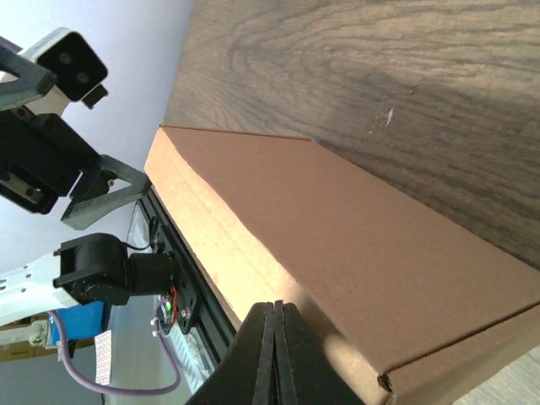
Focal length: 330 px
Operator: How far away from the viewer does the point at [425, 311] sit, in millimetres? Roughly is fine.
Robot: 102 millimeters
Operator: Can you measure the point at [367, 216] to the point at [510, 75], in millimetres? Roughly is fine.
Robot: 110 millimeters
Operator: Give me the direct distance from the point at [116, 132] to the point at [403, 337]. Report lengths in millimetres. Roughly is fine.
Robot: 699 millimeters
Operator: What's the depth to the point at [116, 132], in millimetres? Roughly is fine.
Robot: 668 millimeters
